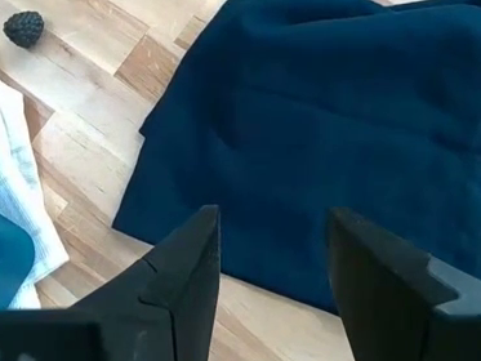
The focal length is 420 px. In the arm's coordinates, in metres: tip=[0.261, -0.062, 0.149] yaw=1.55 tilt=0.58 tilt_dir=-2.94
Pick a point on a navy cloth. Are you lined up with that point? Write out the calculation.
Navy cloth: pixel (334, 123)
Spot straight below the gripper: (290, 230)
Gap right in the image ≈ 0.030 m
Gap up in the image ≈ 0.066 m
Image right, in the arm's axes = (cos(yaw), sin(yaw)) = (cos(1.55), sin(1.55)) = (0.021, 1.000)
Image up, in the arm's axes = (-sin(yaw), cos(yaw)) = (-1.000, 0.021)
Move = gap right × image right + gap up × image up = 0.030 × (0.021, 1.000) + 0.066 × (-1.000, 0.021) = (-0.065, 0.031) m
New position = tip + move = (0.261, -0.062) + (-0.065, 0.031) = (0.196, -0.031) m
Length of the move = √((-0.065)² + 0.031²) = 0.072 m
Lined up (within 0.02 m)? 0.072 ≥ 0.02, so no
